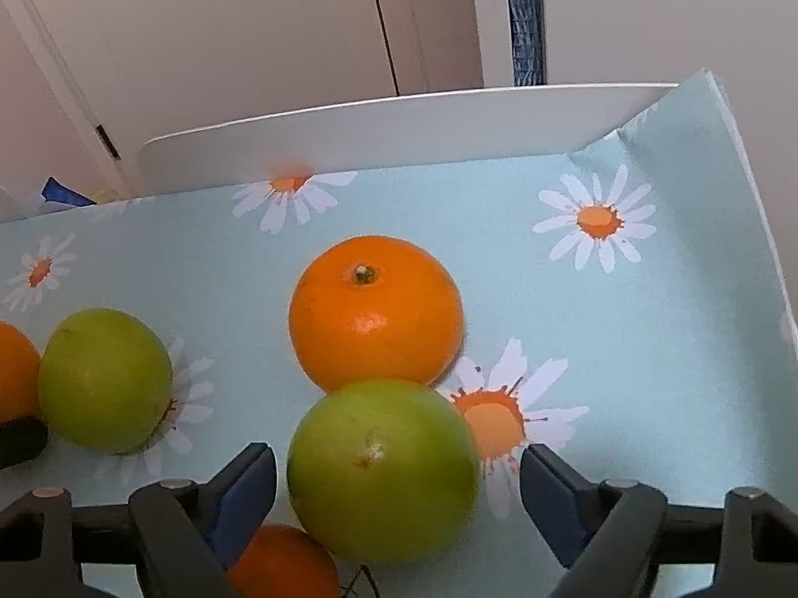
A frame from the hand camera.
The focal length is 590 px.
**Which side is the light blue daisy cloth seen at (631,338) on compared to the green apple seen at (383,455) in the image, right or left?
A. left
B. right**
B. right

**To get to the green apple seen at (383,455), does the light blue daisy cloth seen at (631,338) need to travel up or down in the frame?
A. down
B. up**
A. down

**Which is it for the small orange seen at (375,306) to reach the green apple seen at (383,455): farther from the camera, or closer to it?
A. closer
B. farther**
A. closer

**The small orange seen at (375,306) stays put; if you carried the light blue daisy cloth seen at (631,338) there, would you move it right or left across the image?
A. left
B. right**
A. left

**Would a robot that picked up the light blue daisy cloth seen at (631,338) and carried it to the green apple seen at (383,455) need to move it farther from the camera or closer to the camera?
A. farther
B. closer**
B. closer

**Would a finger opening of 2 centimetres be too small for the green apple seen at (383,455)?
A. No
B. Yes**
B. Yes

